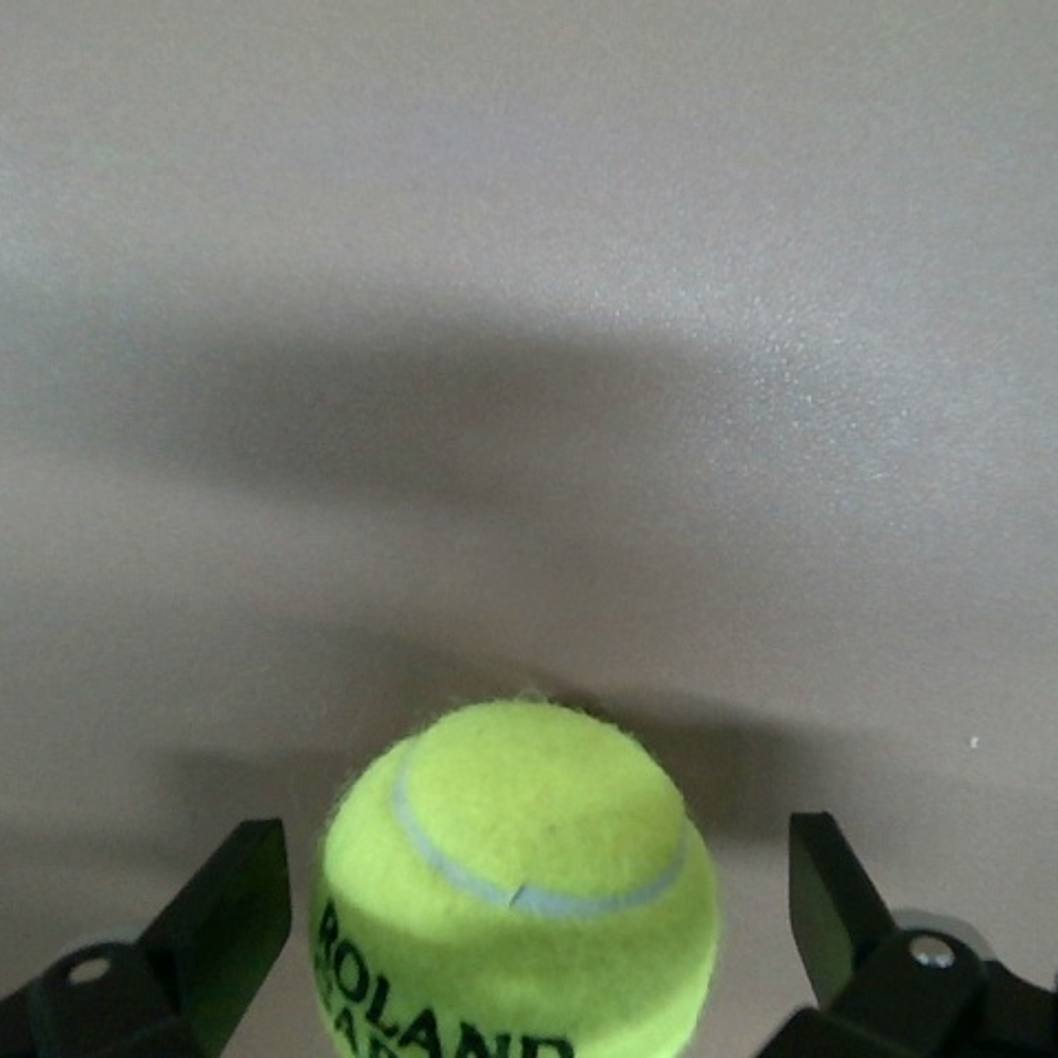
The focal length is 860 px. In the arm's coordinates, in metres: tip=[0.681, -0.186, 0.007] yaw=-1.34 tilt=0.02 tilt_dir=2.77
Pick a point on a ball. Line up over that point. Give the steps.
Ball: at (514, 898)
Where the gripper would land: (539, 843)
Gap right in the picture: about 0.000 m
Gap up in the picture: about 0.016 m (measured parallel to the ground, though from here the point appears below the landing spot)
Picture right, in the arm's axes = (cos(yaw), sin(yaw)) = (cos(-1.34), sin(-1.34)) = (0.229, -0.973)
Picture up, in the arm's axes = (-sin(yaw), cos(yaw)) = (0.973, 0.229)
Move = gap right * picture right + gap up * picture up = 0.000 * (0.229, -0.973) + 0.016 * (0.973, 0.229) = (0.016, 0.004) m
New position = tip + move = (0.681, -0.186) + (0.016, 0.004) = (0.697, -0.182) m
Distance to move = sqrt(0.016^2 + 0.004^2) = 0.016 m
Lined up already (within 0.02 m)? 0.016 < 0.02, so yes
